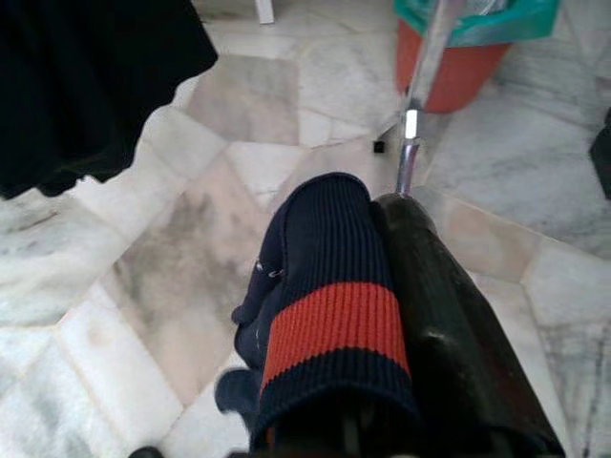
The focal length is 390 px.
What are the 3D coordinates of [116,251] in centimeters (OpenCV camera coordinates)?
(-39.7, 5.6, 80.8)

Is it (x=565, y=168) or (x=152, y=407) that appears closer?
(x=152, y=407)

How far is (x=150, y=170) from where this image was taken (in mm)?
875

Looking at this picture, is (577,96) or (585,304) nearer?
(585,304)

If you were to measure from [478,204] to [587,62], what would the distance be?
1.536ft

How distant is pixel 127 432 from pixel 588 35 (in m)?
1.324

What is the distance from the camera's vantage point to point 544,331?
0.704 meters

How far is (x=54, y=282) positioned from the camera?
79.3 cm

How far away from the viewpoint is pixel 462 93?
83.9cm

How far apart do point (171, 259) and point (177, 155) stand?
249 millimetres

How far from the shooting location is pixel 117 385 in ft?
2.332

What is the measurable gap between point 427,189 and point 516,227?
19.4 centimetres

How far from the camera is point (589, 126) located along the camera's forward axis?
0.862 m

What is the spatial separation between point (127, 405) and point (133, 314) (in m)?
0.164

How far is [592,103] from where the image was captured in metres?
0.879

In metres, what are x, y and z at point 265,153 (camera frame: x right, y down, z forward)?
(-0.091, -0.161, 0.874)

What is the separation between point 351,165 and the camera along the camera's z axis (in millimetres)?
849

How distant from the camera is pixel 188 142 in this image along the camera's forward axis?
89.7 cm

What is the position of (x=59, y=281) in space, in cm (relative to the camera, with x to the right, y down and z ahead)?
(-50.8, 11.8, 79.3)

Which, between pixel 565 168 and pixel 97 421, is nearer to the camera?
pixel 97 421

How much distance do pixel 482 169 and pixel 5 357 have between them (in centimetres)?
104.1
